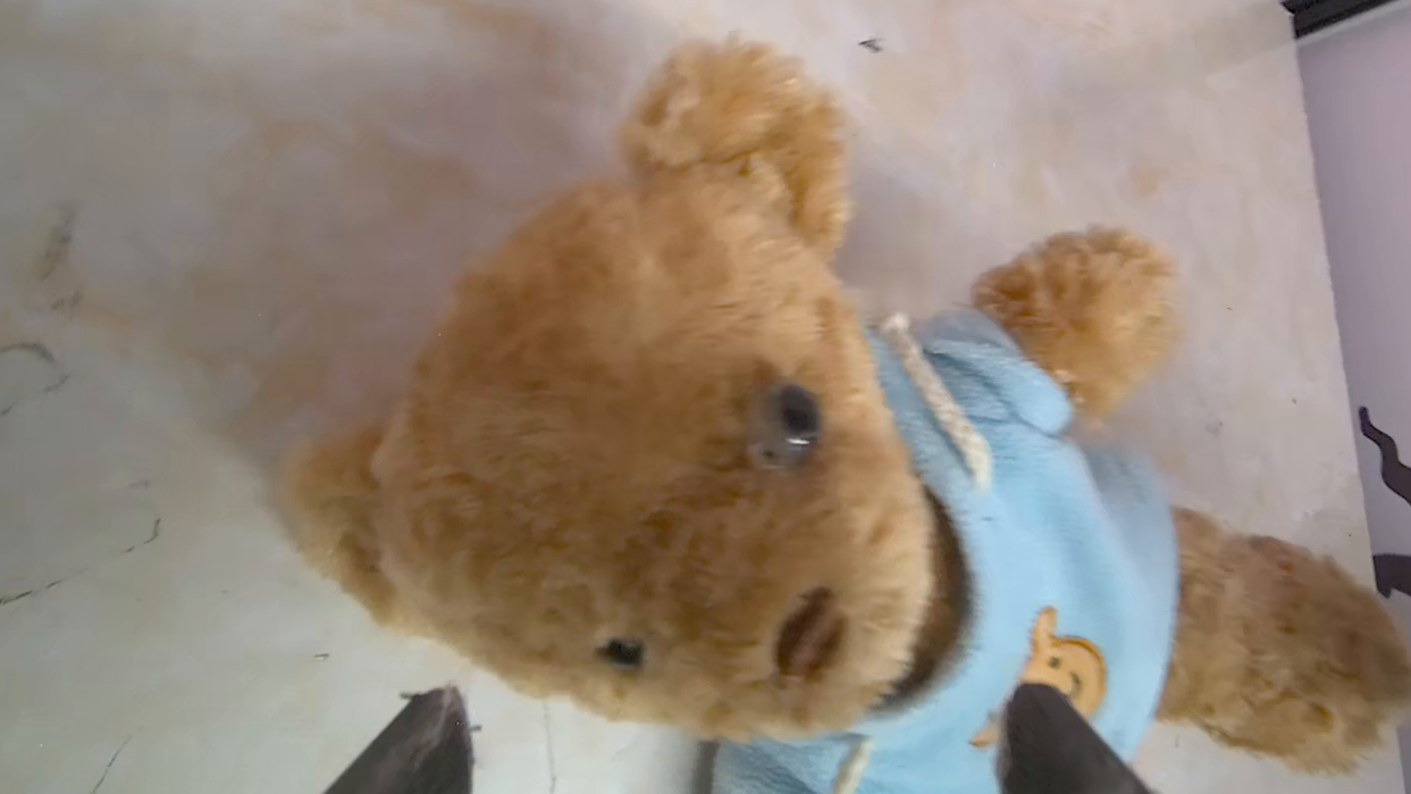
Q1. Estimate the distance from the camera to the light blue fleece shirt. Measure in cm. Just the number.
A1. 19.0

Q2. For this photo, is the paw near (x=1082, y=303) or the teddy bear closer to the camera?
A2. teddy bear

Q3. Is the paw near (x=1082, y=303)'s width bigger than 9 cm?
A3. no

